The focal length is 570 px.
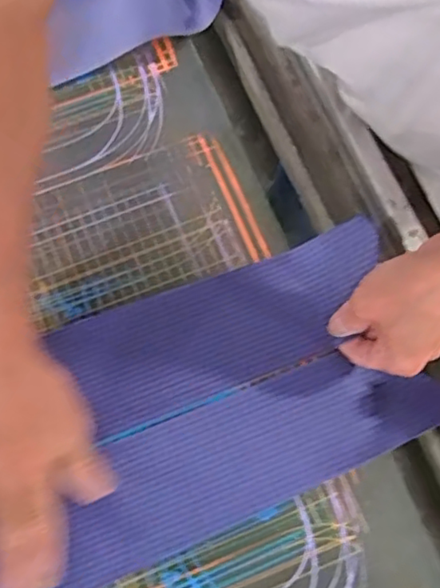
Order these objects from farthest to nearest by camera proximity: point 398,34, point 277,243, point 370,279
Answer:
1. point 277,243
2. point 370,279
3. point 398,34

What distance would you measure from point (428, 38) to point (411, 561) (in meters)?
0.33

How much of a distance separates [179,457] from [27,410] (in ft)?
0.38

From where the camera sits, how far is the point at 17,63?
340 mm

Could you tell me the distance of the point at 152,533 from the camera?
1.264ft

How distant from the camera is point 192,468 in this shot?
406 mm

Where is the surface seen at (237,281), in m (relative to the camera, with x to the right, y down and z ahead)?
(0.012, -0.008, 0.448)

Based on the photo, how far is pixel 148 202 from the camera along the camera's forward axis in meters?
0.46

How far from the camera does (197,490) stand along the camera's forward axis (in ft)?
1.31

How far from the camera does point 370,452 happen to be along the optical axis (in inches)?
16.09

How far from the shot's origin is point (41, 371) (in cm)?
38.9

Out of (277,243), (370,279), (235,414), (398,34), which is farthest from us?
(277,243)

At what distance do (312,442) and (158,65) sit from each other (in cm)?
33.7

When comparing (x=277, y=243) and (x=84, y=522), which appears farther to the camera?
(x=277, y=243)

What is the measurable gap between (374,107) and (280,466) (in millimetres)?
259

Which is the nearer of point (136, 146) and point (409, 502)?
point (409, 502)

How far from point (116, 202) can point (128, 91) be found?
0.10 metres

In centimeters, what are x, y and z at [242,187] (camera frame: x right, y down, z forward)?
(1.6, -8.4, 47.3)

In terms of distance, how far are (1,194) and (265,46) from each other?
10.71 inches

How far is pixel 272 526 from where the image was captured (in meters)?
0.40

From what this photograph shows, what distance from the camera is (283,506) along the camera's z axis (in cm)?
40.0

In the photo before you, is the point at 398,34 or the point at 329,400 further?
the point at 329,400

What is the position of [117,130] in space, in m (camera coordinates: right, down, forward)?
(-0.087, -0.134, 0.480)
